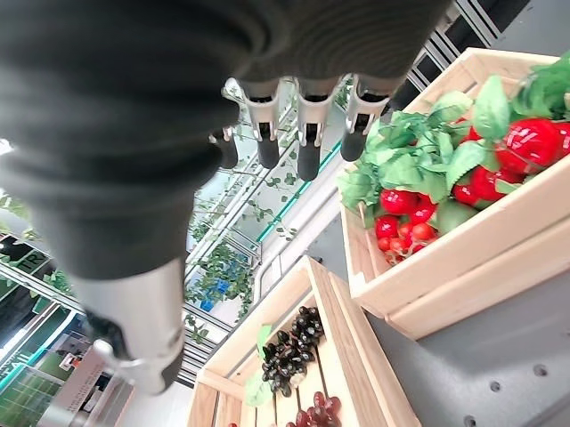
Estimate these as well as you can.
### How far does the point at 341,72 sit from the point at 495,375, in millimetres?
Approx. 338mm

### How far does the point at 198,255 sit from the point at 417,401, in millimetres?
Approx. 917mm

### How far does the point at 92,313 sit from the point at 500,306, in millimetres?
Approx. 387mm

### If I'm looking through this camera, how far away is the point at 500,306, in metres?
Approx. 0.310m

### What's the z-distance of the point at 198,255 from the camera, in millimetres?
Approx. 1111mm

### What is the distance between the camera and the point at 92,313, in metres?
Approx. 0.068m

